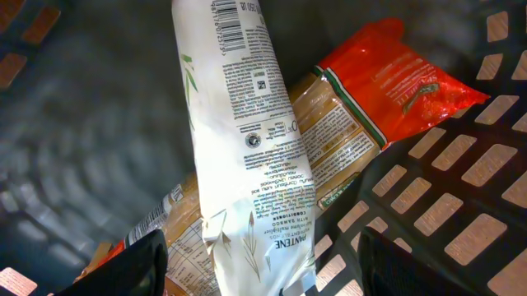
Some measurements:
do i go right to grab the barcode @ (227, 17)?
no

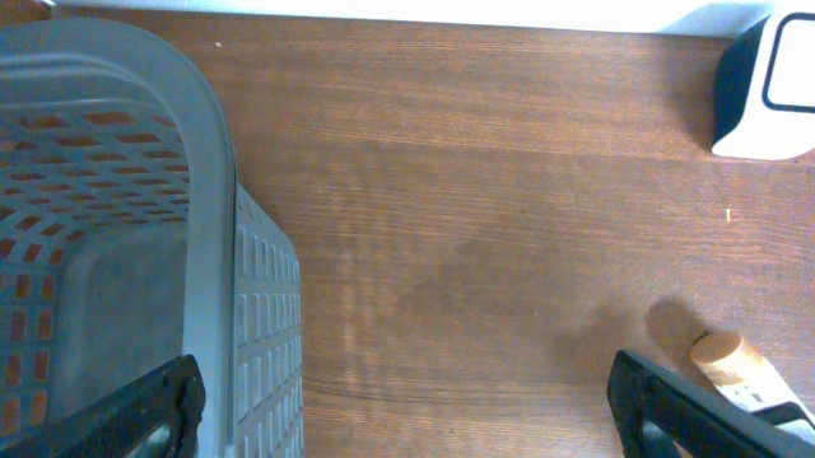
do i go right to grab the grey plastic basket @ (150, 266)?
no

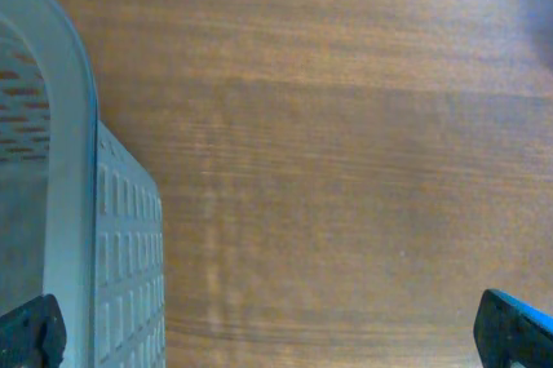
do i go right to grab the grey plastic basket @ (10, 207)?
no

